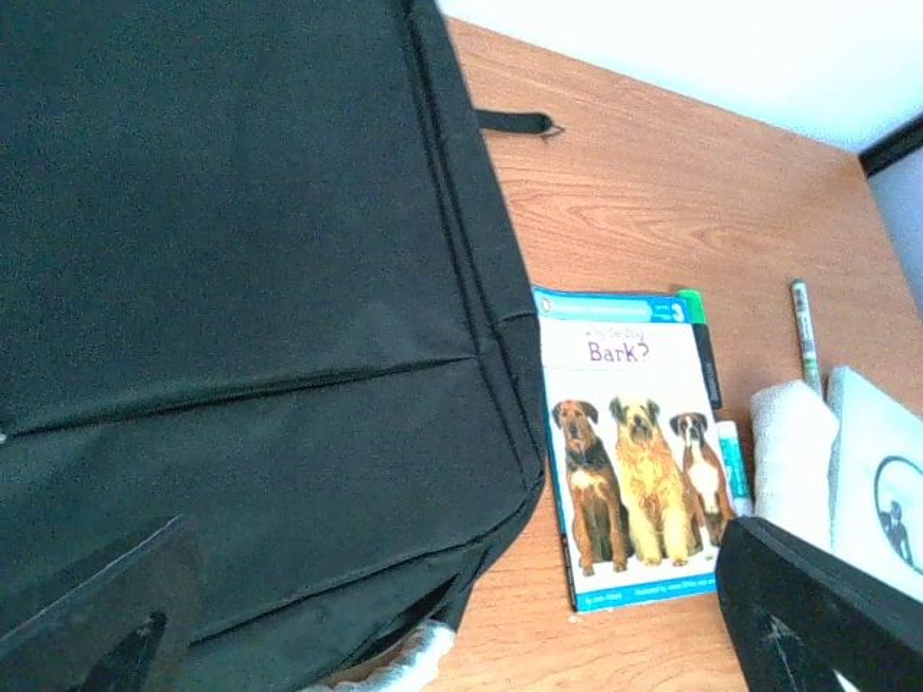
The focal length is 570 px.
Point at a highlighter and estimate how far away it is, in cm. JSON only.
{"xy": [694, 299], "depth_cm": 49.5}
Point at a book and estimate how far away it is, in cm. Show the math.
Pixel: (639, 476)
Opposite edges: (612, 296), (659, 598)
Apparent size = √((659 - 612)² + (598 - 296)²) = 306 px
Actual size ≈ 22.6 cm
Depth = focal length × actual size / apparent size = 570 × 22.6 / 306 = 42.1 cm
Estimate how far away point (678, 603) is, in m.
0.395
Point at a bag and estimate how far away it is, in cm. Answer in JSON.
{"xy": [270, 338], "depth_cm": 29.3}
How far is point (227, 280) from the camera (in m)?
0.289
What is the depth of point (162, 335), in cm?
27.1
